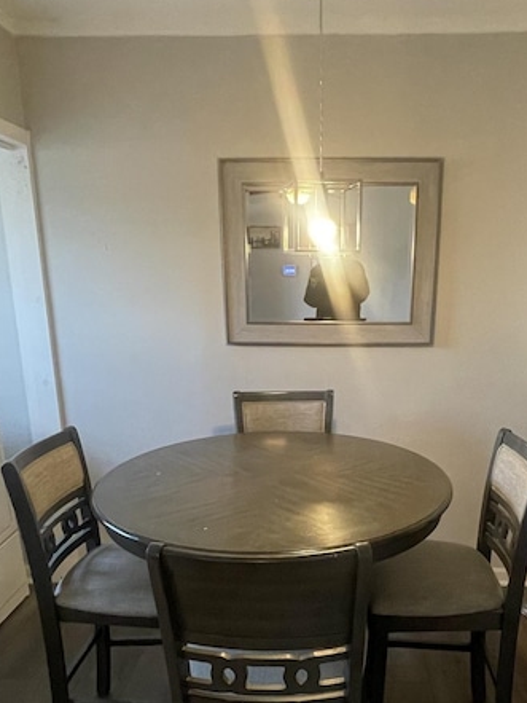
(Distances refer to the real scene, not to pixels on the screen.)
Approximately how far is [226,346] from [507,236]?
4.16ft

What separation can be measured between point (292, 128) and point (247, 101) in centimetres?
20

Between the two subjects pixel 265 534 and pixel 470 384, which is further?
pixel 470 384

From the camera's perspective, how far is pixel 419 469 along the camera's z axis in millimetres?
1958

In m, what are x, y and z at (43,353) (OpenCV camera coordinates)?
(-0.96, 0.03, 2.89)

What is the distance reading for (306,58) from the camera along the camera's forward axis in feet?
8.70

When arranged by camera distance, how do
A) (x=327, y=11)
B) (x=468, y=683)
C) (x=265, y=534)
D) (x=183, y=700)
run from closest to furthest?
(x=183, y=700), (x=265, y=534), (x=468, y=683), (x=327, y=11)

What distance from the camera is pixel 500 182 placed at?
2.60 meters

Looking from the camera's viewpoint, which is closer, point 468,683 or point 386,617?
point 386,617

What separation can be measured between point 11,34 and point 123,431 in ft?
5.31

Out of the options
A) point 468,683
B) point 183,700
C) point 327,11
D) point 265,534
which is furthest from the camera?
point 327,11

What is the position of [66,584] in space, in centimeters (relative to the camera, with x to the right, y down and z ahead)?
(-61, 73, 190)

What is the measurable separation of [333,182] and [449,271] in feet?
1.97

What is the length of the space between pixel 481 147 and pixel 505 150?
96 millimetres

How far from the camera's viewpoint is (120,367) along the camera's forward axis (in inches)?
113

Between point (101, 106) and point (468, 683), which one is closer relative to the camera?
point (468, 683)

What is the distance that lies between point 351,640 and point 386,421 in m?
1.66

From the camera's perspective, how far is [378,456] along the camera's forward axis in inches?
83.1

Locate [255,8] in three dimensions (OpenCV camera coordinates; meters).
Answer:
(-0.01, -1.23, 2.56)

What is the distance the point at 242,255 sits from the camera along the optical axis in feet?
8.92

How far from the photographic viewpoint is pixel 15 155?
9.21ft

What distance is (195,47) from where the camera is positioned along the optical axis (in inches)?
106

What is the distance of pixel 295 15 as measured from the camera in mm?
2581
